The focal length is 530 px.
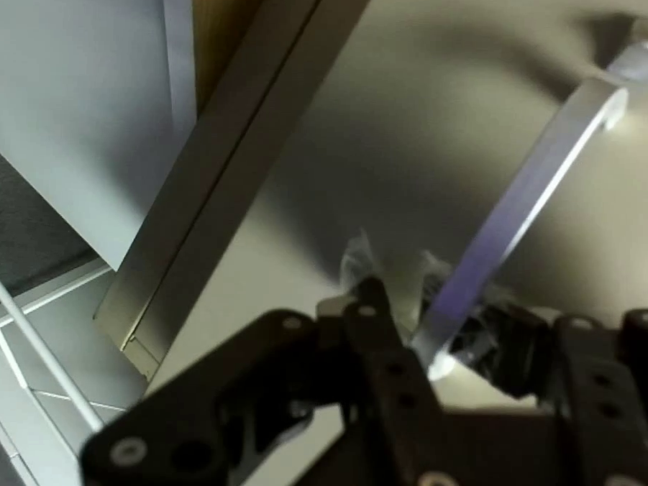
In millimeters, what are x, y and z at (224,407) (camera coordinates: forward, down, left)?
(93, 29, 18)

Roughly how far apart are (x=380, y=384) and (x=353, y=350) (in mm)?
17

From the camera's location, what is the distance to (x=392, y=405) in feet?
0.287

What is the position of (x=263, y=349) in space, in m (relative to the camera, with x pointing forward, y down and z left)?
(0.109, 0.022, 0.013)

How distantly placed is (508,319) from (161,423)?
83 mm

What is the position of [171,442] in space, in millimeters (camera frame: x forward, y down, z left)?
(83, 32, 24)

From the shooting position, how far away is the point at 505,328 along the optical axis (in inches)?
4.86

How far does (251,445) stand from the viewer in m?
0.107

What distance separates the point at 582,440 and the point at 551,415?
0.036 ft

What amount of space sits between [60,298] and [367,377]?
1.192m

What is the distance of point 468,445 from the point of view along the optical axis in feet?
0.289

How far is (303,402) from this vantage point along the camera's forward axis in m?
0.121

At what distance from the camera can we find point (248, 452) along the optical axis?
4.15 inches

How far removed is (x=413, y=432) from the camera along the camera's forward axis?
80mm

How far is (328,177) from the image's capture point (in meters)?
0.215

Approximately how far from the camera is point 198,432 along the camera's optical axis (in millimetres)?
86

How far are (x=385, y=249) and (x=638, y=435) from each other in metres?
0.133

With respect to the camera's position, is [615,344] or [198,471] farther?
[615,344]

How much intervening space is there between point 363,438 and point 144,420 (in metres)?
0.037
